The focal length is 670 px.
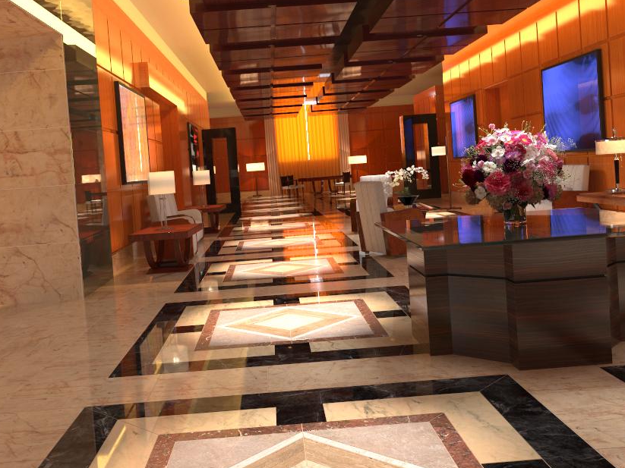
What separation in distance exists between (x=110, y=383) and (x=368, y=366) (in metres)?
1.54

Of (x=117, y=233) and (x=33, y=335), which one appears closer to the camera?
(x=33, y=335)

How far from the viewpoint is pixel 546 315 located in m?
3.80

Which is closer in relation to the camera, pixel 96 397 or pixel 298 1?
pixel 96 397

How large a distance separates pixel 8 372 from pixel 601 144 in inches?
276

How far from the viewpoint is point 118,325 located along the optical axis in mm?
5602

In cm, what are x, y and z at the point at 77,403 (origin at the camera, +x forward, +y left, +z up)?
(370, 129, -93)

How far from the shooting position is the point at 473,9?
9556mm

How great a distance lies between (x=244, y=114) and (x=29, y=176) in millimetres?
18344

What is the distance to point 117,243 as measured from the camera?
8795 mm

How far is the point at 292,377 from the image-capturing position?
3940mm

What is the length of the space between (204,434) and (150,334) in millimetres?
2172

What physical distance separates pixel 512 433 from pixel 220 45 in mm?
9503

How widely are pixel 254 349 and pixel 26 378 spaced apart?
57.7 inches

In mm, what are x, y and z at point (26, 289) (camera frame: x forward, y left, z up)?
(6910, 2969, -576)

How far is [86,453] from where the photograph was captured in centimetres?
303

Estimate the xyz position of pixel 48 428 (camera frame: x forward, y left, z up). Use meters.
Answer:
(3.35, 1.31, -0.97)

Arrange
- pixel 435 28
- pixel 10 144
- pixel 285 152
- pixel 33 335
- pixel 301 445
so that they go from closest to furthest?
pixel 301 445 < pixel 33 335 < pixel 10 144 < pixel 435 28 < pixel 285 152

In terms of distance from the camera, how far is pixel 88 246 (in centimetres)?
722

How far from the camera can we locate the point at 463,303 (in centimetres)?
411

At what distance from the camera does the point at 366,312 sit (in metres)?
5.51

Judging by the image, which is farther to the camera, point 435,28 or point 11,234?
point 435,28

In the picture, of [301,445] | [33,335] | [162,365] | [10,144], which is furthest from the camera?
[10,144]
